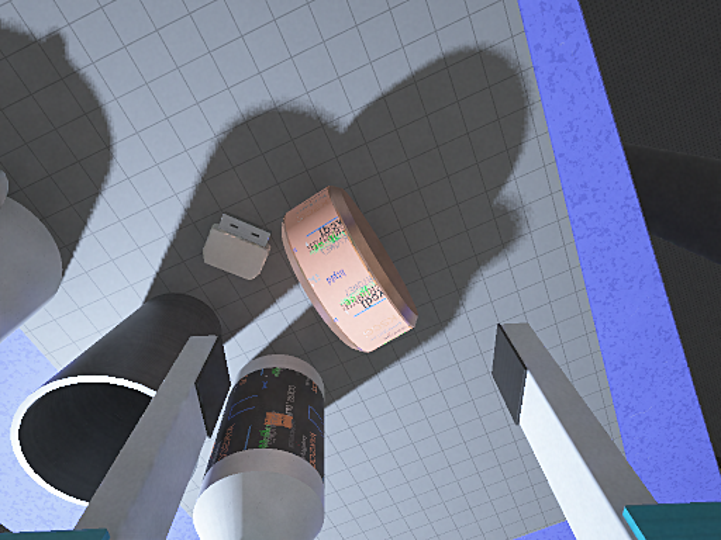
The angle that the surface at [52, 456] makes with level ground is 83 deg.
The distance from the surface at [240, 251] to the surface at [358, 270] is 9.8 cm.
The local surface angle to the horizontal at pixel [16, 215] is 88 deg.
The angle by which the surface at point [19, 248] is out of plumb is 2 deg.
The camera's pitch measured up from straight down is 23 deg.
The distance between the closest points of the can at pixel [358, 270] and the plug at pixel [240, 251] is 1.9 cm.
